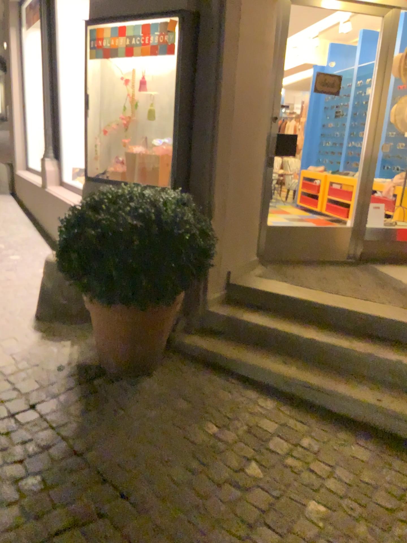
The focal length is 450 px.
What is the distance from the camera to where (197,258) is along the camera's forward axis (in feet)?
7.54

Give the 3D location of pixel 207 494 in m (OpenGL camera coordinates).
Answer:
(0.02, -0.88, -1.74)

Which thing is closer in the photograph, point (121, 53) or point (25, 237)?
point (121, 53)

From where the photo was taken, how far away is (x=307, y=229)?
13.1 ft

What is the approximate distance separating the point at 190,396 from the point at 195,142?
4.71 ft

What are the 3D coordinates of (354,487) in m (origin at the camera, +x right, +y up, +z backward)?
(0.62, -0.91, -1.86)

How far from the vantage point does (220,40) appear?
8.36 feet

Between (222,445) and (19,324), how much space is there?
1.68 m

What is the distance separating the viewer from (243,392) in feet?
8.06

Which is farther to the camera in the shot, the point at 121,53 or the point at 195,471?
the point at 121,53

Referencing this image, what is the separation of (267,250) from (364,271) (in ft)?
2.67

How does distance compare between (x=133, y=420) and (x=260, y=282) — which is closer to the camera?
(x=133, y=420)

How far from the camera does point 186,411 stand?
7.36 ft

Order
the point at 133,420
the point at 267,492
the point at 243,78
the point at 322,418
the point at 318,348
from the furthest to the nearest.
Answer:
1. the point at 243,78
2. the point at 318,348
3. the point at 322,418
4. the point at 133,420
5. the point at 267,492

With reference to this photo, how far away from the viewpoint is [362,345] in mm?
2635

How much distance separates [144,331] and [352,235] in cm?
237

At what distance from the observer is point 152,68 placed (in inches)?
108

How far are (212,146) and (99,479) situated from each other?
6.04 ft

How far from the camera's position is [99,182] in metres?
3.00

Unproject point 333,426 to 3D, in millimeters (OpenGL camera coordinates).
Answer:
(648, -800, -2262)

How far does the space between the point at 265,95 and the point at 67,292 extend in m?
1.83

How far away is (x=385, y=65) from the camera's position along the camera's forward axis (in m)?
3.71

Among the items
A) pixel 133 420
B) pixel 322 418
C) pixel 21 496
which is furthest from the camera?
pixel 322 418
